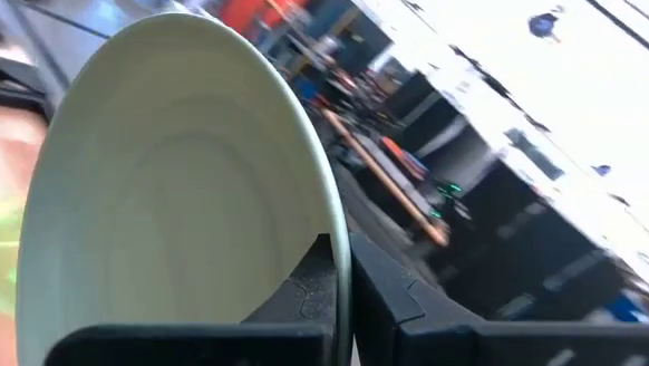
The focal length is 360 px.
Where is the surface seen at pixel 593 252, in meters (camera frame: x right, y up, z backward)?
(2.345, -0.608, -3.223)

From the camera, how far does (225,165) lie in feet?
0.490

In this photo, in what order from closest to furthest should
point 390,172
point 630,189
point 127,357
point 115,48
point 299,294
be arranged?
point 127,357 → point 299,294 → point 115,48 → point 390,172 → point 630,189

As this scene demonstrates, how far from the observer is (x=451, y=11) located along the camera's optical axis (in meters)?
3.311

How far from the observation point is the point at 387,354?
6.8 centimetres

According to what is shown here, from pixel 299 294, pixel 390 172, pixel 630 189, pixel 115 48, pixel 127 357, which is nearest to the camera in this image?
pixel 127 357

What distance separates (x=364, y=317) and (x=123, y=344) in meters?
0.060

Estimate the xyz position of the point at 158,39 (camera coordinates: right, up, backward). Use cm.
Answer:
(-6.9, 5.9, -14.7)

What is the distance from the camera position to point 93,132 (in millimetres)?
172

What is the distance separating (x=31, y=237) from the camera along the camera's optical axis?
175 millimetres

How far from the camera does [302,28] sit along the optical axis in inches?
131.03

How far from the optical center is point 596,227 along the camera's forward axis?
3206mm

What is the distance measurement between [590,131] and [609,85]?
39.2 cm

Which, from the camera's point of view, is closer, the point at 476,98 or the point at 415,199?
the point at 415,199

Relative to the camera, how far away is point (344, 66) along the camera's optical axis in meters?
3.300

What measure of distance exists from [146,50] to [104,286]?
4.42 inches

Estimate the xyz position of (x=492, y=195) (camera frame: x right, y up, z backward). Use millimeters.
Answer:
(1518, -117, -3338)

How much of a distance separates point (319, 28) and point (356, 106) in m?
0.787

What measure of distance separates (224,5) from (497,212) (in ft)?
10.542

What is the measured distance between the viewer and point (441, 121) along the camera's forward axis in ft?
11.045

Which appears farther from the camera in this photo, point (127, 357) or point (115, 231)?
point (115, 231)

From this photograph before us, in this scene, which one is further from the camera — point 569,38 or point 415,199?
point 569,38

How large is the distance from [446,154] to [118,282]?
3.446m
